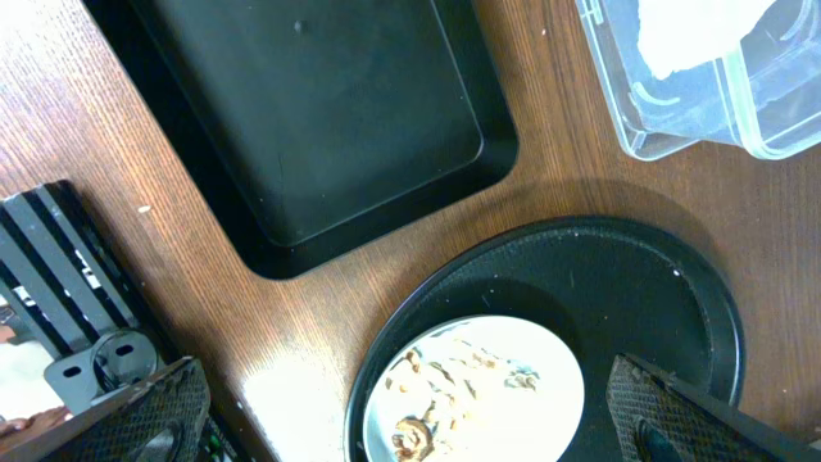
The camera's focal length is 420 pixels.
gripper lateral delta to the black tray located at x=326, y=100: 2.2 inches left
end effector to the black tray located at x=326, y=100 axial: 8.4 inches
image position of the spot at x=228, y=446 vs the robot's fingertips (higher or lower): lower
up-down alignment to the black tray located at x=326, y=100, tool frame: 1.1 inches up
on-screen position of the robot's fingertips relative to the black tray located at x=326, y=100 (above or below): below
